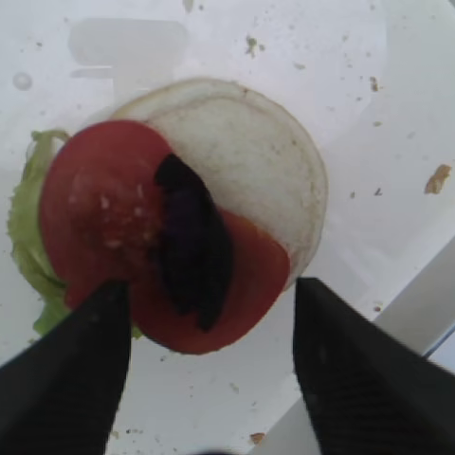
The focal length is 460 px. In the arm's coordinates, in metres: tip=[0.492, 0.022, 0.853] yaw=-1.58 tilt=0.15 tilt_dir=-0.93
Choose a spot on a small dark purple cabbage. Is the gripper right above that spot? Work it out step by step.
Small dark purple cabbage: pixel (194, 245)
Going straight down, the gripper lands at: (204, 279)
Offset right in the picture: about -0.002 m
Offset up in the picture: about 0.011 m
Picture right, in the arm's axes = (cos(yaw), sin(yaw)) = (cos(-1.58), sin(-1.58)) = (-0.009, -1.000)
Picture up, in the arm's axes = (-sin(yaw), cos(yaw)) = (1.000, -0.009)
Move = offset right * picture right + offset up * picture up = -0.002 * (-0.009, -1.000) + 0.011 * (1.000, -0.009) = (0.011, 0.002) m
New position = tip + move = (0.492, 0.022) + (0.011, 0.002) = (0.503, 0.024) m
Length of the move = sqrt(0.011^2 + 0.002^2) = 0.011 m
Lined up (within 0.02 m)? 0.011 < 0.02, so yes
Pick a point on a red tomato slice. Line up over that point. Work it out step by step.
Red tomato slice: pixel (100, 217)
Going straight down, the gripper lands at: (204, 279)
Offset right in the picture: about -0.030 m
Offset up in the picture: about 0.018 m
Picture right, in the arm's axes = (cos(yaw), sin(yaw)) = (cos(-1.58), sin(-1.58)) = (-0.009, -1.000)
Picture up, in the arm's axes = (-sin(yaw), cos(yaw)) = (1.000, -0.009)
Move = offset right * picture right + offset up * picture up = -0.030 * (-0.009, -1.000) + 0.018 * (1.000, -0.009) = (0.018, 0.030) m
New position = tip + move = (0.492, 0.022) + (0.018, 0.030) = (0.510, 0.052) m
Length of the move = sqrt(0.018^2 + 0.030^2) = 0.035 m
Lined up already (within 0.02 m)? 0.035 >= 0.02, so no
